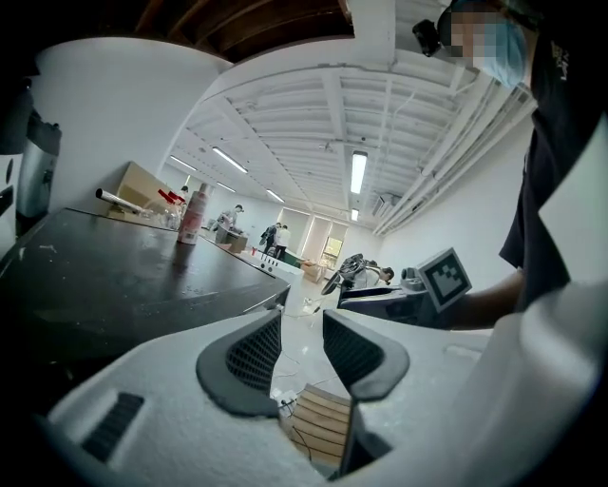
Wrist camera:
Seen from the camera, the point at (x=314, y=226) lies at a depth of 479 cm.
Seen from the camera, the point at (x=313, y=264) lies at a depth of 470 cm.
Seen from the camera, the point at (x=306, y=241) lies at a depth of 481 cm.
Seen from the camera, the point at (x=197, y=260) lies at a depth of 33 cm.
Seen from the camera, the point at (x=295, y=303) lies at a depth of 290 cm.
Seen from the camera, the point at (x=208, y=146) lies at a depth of 301 cm.
